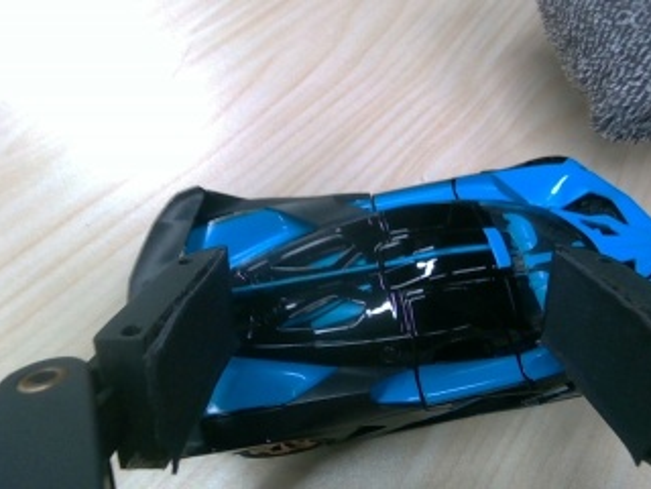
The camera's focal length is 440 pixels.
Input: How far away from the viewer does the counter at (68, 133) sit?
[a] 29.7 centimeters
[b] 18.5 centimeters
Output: b
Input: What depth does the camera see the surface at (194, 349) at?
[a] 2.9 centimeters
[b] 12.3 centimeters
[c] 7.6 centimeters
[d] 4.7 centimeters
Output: c
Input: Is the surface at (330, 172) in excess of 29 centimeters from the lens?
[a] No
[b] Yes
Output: a
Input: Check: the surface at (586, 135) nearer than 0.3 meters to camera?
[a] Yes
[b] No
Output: a
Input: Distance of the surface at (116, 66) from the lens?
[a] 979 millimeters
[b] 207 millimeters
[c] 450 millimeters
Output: b
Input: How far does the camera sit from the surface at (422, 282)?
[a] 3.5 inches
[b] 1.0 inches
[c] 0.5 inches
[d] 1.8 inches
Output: a
